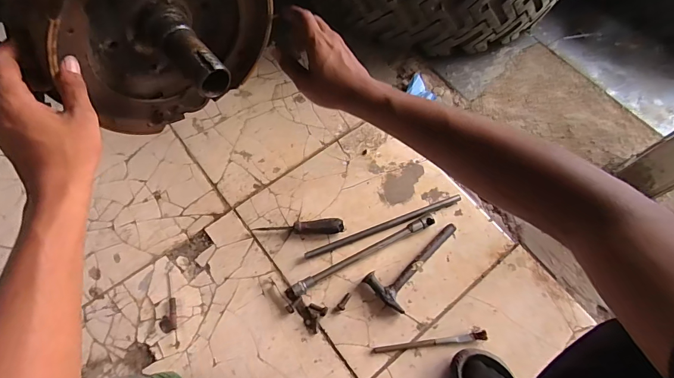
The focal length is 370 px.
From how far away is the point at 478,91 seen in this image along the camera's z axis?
2.874ft

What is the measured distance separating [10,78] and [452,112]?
384 millimetres

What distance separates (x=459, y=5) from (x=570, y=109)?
36.2 centimetres

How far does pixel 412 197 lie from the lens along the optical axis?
75.0 centimetres

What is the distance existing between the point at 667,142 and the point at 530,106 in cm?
29.5

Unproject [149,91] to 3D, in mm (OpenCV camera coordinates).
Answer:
(-233, -121, 459)

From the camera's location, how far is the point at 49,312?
263 millimetres

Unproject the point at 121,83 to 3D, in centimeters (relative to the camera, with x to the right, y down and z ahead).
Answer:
(-25.1, -12.3, 43.1)

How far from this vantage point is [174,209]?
71.7 centimetres

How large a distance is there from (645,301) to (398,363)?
456 mm

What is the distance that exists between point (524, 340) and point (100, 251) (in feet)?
2.539

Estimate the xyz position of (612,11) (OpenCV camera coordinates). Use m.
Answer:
(0.687, -0.442, 0.921)

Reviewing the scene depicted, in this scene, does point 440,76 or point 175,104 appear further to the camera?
point 440,76

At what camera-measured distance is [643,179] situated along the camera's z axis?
0.690 m

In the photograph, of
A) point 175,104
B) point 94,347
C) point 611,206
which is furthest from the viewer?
point 94,347

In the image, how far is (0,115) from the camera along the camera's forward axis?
0.293 metres

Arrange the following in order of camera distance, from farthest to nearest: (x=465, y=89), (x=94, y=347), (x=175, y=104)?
(x=465, y=89) > (x=94, y=347) > (x=175, y=104)

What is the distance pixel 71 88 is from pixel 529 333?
0.745m

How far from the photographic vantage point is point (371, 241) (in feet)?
2.317

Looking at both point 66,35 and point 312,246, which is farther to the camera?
point 312,246

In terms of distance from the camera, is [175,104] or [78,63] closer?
[78,63]

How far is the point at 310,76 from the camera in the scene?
425 mm

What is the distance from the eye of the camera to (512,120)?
850mm
